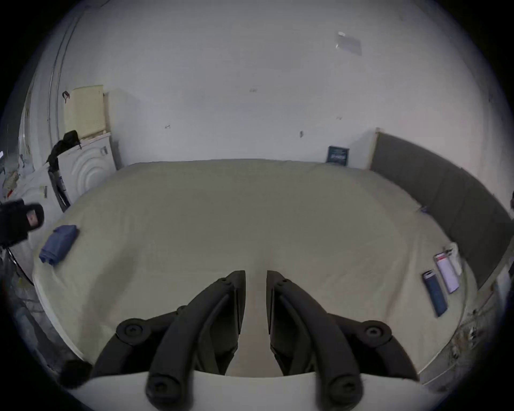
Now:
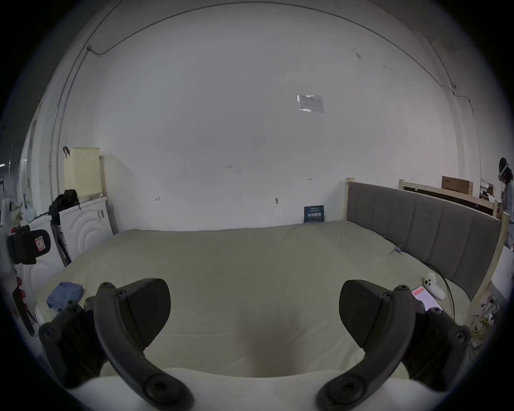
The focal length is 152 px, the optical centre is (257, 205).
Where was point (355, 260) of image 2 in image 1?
[384, 207]
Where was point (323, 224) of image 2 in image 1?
[346, 170]
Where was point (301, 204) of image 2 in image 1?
[326, 142]
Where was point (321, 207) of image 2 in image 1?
[346, 150]
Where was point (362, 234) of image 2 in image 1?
[388, 186]
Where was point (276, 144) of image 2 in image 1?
[307, 75]
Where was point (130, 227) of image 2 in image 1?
[135, 161]
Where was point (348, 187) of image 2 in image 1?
[377, 136]
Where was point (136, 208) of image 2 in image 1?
[142, 139]
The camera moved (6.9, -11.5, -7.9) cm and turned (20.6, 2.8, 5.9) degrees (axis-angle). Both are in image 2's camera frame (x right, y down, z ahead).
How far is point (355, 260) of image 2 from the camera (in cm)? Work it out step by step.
Same point in image 1: (384, 207)
Lens distortion: too large to triangulate
Depth by eye ≈ 55.6 cm
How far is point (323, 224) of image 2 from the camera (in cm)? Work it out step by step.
Same point in image 1: (346, 170)
Lens distortion: too large to triangulate
Depth by eye ≈ 105.4 cm
